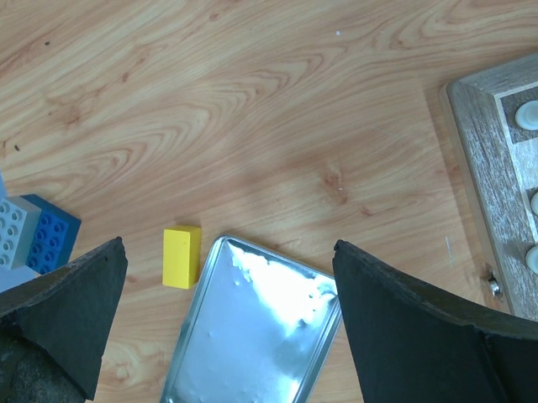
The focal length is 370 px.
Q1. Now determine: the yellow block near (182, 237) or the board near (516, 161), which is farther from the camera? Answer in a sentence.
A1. Comparing the board near (516, 161) and the yellow block near (182, 237), the more distant object is the yellow block.

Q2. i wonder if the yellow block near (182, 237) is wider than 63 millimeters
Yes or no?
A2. no

